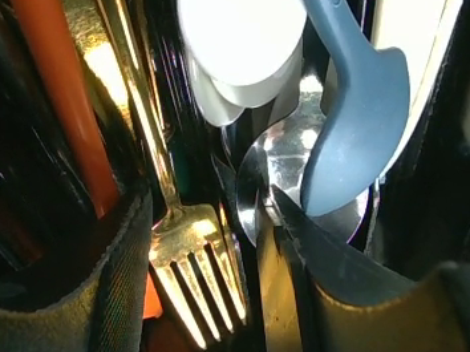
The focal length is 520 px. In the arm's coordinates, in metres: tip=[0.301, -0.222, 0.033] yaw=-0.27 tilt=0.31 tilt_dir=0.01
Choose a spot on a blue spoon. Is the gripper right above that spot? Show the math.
Blue spoon: at (357, 141)
Spot straight below the gripper: (207, 184)
Error right in the picture ≈ 0.032 m
Error up in the picture ≈ 0.027 m
Picture right, in the arm's axes = (cos(yaw), sin(yaw)) = (cos(-0.27), sin(-0.27)) = (0.964, -0.267)
Picture up, in the arm's axes = (-sin(yaw), cos(yaw)) = (0.267, 0.964)
Move = error right × picture right + error up × picture up = 0.032 × (0.964, -0.267) + 0.027 × (0.267, 0.964) = (0.038, 0.017) m
Target = tip + move = (0.301, -0.222) + (0.038, 0.017) = (0.339, -0.205) m
Distance to move = √(0.038² + 0.017²) = 0.042 m
Lined up (within 0.02 m)? 0.042 ≥ 0.02, so no
